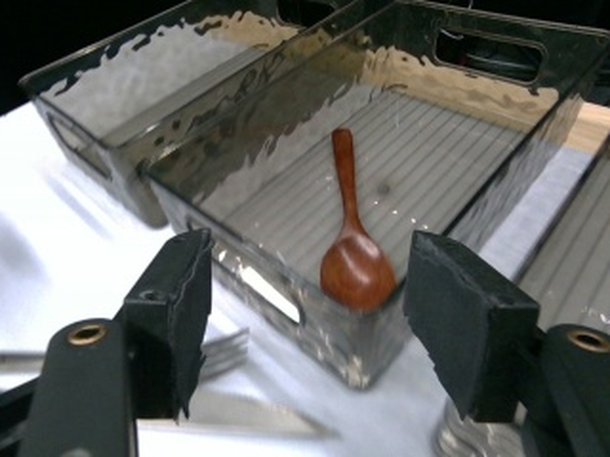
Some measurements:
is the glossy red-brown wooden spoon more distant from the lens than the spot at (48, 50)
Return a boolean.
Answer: False
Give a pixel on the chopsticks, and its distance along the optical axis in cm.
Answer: I don't see any chopsticks in this image.
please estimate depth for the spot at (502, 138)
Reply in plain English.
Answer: It's 32.8 cm away.
